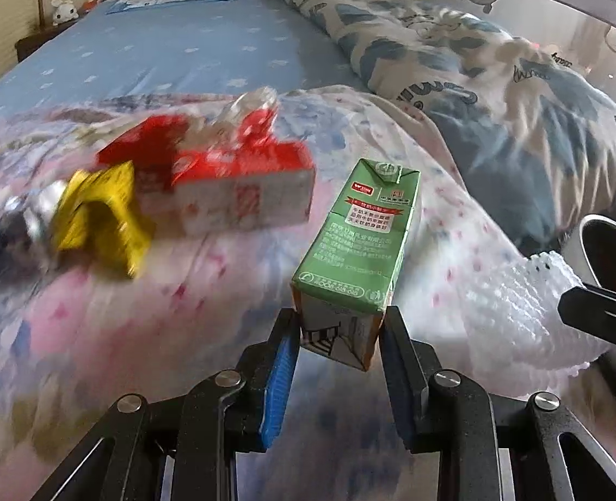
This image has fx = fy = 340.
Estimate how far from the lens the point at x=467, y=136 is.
32.9 cm
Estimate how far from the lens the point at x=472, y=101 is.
35.2 cm
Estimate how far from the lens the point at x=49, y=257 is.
16.8 cm
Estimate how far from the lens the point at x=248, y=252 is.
20.6 cm
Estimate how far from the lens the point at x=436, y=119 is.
34.5 cm
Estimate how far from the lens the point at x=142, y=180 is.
22.4 cm
